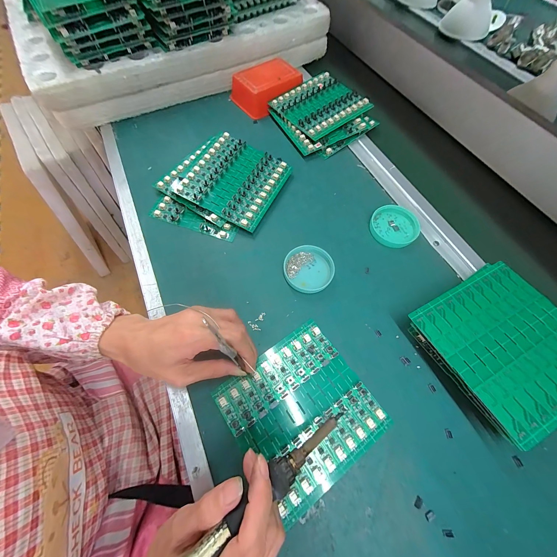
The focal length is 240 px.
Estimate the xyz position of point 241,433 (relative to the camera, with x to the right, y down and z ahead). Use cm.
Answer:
(-3.7, 15.6, 24.2)

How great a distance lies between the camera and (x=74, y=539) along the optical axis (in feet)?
0.69

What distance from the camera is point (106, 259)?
3.615 ft

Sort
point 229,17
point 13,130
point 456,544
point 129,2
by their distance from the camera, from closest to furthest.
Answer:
1. point 456,544
2. point 129,2
3. point 229,17
4. point 13,130

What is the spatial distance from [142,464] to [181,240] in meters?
0.30

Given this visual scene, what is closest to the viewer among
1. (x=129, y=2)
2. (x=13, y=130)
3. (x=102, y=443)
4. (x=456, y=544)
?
(x=456, y=544)

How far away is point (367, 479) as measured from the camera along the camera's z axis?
23.2 cm

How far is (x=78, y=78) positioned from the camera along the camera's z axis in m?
0.38

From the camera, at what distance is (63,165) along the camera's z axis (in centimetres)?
71.0

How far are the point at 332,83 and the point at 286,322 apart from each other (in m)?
0.47

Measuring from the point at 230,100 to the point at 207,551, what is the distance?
2.035 ft

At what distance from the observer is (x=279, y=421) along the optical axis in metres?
0.25

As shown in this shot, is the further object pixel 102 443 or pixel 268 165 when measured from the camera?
pixel 268 165

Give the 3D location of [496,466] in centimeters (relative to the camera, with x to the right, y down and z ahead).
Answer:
(21.4, 18.4, 23.7)

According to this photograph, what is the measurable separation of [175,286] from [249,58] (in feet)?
1.59

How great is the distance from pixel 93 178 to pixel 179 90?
1.756 ft

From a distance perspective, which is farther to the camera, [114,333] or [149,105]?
[149,105]

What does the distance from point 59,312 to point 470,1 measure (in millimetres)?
1017

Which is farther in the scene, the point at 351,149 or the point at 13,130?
the point at 13,130

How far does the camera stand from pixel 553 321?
0.25 meters

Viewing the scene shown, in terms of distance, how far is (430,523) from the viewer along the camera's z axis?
0.715ft

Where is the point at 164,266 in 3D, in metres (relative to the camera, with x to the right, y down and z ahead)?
(-0.150, -0.016, 0.315)

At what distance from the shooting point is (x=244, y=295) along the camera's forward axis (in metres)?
0.30
